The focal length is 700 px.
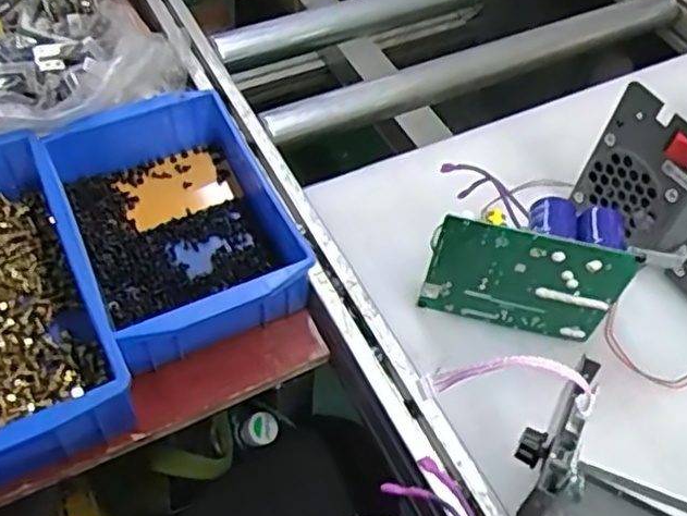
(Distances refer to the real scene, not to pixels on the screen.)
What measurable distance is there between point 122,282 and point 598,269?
399 millimetres

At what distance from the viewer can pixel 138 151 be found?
0.701 meters

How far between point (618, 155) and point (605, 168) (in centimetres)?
1.9

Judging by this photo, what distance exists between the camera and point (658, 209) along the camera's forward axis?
1.925 ft

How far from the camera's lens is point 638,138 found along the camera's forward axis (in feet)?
1.892

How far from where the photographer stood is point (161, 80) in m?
0.760

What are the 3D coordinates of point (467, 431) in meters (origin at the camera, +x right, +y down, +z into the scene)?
(0.093, 0.130, 0.531)

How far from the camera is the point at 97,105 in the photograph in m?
0.660

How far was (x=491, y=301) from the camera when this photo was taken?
1.847ft

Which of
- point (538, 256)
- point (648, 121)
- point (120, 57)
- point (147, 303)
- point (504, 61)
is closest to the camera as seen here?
point (538, 256)

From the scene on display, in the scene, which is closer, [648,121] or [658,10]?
[648,121]

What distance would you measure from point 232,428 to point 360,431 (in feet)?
0.439

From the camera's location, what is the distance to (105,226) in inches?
26.07

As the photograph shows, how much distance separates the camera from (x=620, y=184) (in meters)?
0.608

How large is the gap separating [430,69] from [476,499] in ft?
1.657

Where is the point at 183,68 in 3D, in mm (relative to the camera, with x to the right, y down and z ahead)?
(-176, -208, 763)

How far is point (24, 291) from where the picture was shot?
619mm

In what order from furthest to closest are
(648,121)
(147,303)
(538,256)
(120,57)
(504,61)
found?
1. (504,61)
2. (120,57)
3. (147,303)
4. (648,121)
5. (538,256)

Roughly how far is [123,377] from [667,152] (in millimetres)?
441

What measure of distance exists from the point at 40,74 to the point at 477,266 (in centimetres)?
49.5

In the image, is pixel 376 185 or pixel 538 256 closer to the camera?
pixel 538 256

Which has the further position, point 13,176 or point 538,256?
point 13,176

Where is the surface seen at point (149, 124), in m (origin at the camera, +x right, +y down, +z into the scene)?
(-0.190, -0.131, 0.684)
